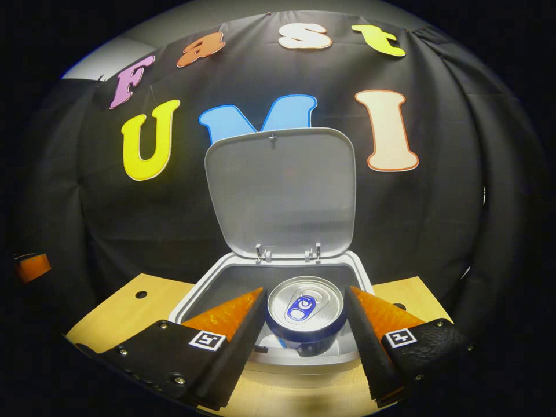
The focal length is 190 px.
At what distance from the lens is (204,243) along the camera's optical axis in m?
0.560

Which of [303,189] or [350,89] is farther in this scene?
[350,89]

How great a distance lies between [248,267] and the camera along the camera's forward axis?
0.944 ft

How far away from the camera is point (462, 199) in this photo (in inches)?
15.18

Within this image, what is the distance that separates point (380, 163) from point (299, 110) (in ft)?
0.907

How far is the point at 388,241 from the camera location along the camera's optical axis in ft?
1.581

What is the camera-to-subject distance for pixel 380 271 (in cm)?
50.6

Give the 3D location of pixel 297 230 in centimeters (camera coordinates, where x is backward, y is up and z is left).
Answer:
(-27.3, -3.7, -2.9)

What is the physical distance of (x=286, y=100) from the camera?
1.418 ft

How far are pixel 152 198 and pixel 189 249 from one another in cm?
24.2

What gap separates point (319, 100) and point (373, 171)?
274mm

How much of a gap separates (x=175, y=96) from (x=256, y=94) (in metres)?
0.313

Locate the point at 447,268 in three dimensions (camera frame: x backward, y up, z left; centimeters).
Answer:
(-43.3, -25.6, -62.0)

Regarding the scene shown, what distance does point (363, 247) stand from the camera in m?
0.500

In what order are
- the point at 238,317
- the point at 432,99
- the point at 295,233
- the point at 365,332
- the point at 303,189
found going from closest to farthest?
the point at 365,332 → the point at 238,317 → the point at 303,189 → the point at 295,233 → the point at 432,99

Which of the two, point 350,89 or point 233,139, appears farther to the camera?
point 350,89

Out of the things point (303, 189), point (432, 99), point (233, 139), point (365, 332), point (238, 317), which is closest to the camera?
point (365, 332)

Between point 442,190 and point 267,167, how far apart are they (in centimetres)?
55.3

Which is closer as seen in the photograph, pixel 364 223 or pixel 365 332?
pixel 365 332

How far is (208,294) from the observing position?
0.211 metres

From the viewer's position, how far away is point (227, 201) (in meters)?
0.259

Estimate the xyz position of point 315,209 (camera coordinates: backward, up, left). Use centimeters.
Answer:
(-25.2, -0.1, -5.2)

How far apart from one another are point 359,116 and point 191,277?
0.816 m
